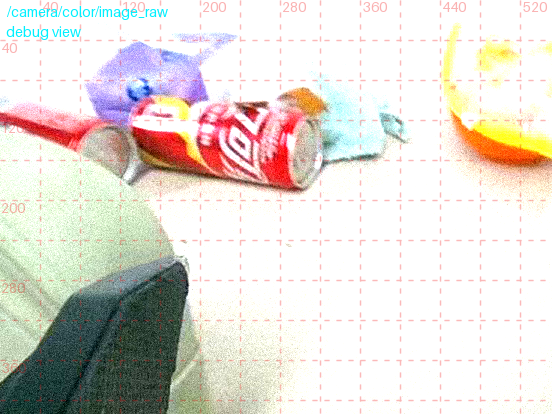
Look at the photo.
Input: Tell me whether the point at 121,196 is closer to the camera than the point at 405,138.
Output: yes
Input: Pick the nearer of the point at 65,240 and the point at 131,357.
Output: the point at 131,357
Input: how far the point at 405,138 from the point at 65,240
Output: around 37.5 centimetres
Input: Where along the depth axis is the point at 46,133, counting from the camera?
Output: around 44.4 centimetres
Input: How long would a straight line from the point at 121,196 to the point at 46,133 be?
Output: around 31.1 centimetres
